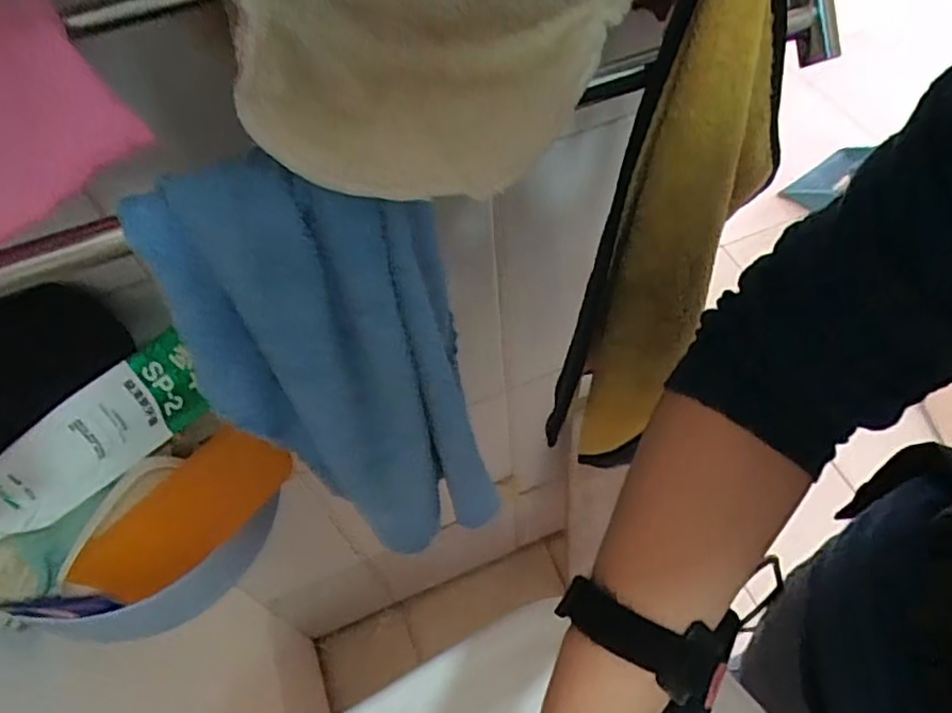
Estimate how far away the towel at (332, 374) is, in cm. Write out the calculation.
Opposite edges: (239, 159), (426, 548)
Actual size ≈ 25.0 cm
Size in the image = sqrt((426 - 239)^2 + (548 - 159)^2) = 432 px
Focal length ≈ 650 px
Distance from the camera = focal length * actual size / size in the image = 650 * 25.0 / 432 = 37.6 cm
